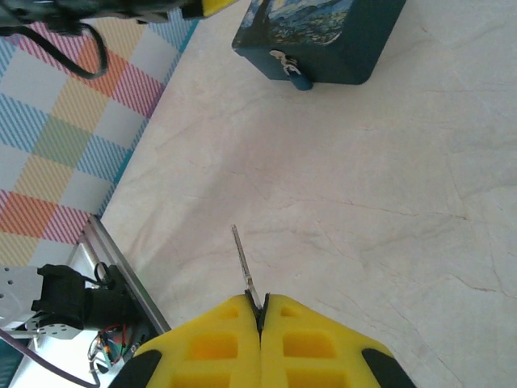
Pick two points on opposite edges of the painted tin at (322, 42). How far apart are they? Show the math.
True size ≈ 18.8 cm
Opposite edges: (232, 42), (385, 42)
Size in the image = 385 - 232 = 153 px
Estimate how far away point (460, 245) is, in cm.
24.2
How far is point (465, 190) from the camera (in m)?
0.252
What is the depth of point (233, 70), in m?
0.534
